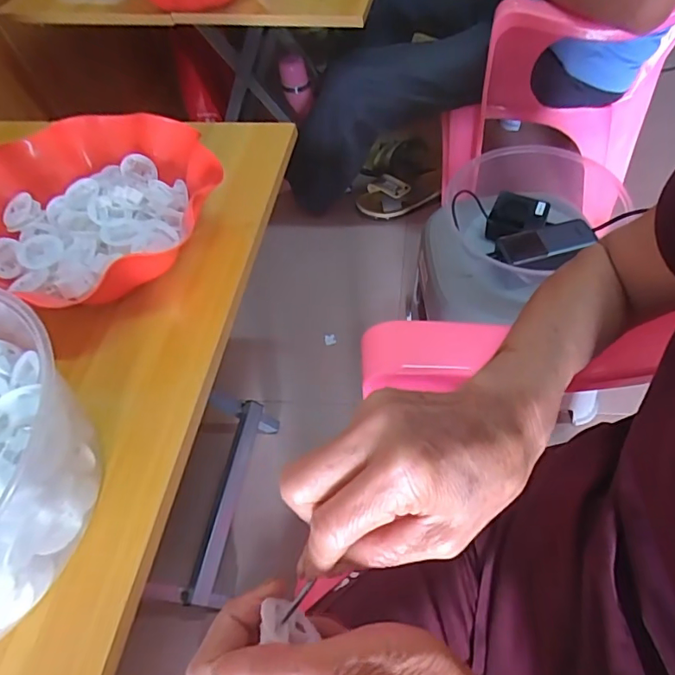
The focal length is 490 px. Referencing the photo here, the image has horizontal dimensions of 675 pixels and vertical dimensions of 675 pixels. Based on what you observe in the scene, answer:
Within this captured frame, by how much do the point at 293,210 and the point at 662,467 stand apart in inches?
41.90

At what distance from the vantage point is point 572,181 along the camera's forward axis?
92.0 centimetres

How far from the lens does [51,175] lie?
501 mm

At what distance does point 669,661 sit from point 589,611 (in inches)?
1.62

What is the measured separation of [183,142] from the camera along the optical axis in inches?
18.90

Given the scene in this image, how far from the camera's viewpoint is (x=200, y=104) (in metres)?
1.403

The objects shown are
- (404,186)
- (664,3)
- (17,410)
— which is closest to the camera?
(17,410)

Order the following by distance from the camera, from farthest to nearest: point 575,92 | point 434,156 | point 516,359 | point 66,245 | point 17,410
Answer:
point 434,156 → point 575,92 → point 66,245 → point 17,410 → point 516,359

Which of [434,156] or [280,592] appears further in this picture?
[434,156]

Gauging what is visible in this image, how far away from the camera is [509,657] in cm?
29.6

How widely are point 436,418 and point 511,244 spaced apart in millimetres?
481

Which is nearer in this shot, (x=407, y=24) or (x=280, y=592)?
(x=280, y=592)

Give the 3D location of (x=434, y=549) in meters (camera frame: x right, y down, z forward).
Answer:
(0.044, 0.088, 0.212)

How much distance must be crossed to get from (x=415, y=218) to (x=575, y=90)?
1.494 ft

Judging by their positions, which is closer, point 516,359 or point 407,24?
point 516,359

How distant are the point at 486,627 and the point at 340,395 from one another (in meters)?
0.654

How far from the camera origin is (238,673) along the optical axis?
7.42 inches

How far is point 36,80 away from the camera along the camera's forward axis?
1.000m

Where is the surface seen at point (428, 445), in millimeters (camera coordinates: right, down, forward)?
(38, 42, 194)

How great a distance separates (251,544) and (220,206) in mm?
551

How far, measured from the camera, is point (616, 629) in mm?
238

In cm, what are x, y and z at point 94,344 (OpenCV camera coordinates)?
(-18.6, 0.2, 43.0)

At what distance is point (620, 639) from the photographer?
0.235m
